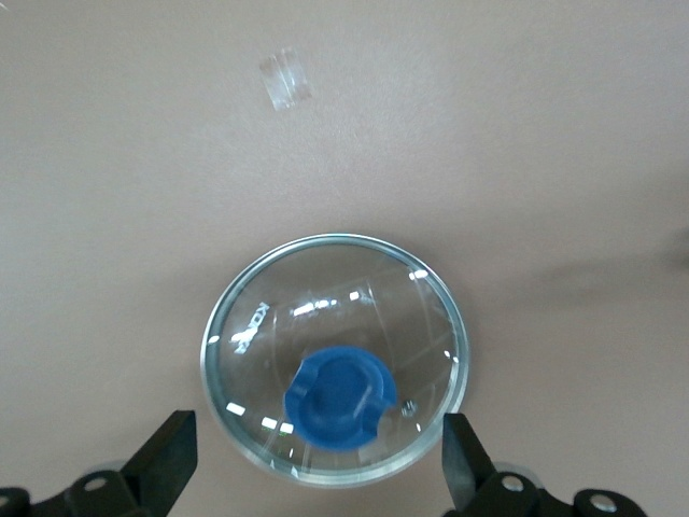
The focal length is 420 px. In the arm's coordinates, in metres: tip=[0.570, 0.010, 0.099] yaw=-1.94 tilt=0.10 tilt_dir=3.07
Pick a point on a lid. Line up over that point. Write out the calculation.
Lid: at (345, 312)
Spot straight below the gripper: (325, 353)
Offset right in the image ≈ 0.012 m
Offset up in the image ≈ 0.010 m
Image right, in the arm's axes = (cos(yaw), sin(yaw)) = (cos(-1.94), sin(-1.94)) = (-0.361, -0.933)
Image up, in the arm's axes = (-sin(yaw), cos(yaw)) = (0.933, -0.361)
Move = offset right × image right + offset up × image up = 0.012 × (-0.361, -0.933) + 0.010 × (0.933, -0.361) = (0.005, -0.015) m
Goal = tip + move = (0.570, 0.010) + (0.005, -0.015) = (0.575, -0.005) m
Distance to move = √(0.005² + (-0.015)²) = 0.016 m
Lined up before the move (within 0.02 m)? 0.016 < 0.02, so yes
